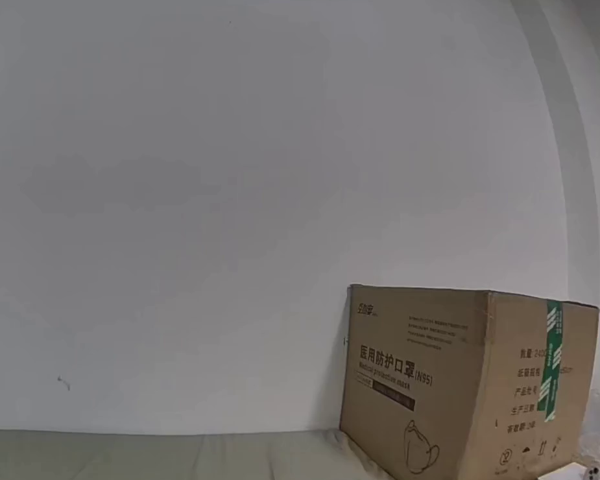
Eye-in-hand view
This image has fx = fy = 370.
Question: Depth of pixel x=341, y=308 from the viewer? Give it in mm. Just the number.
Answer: 1223

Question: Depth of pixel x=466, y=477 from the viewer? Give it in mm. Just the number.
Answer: 641

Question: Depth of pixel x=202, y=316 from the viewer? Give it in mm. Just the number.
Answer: 1058

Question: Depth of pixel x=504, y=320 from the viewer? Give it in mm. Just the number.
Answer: 700

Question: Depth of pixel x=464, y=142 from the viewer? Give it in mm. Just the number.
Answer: 1464

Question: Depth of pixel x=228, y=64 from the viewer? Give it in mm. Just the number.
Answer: 1192

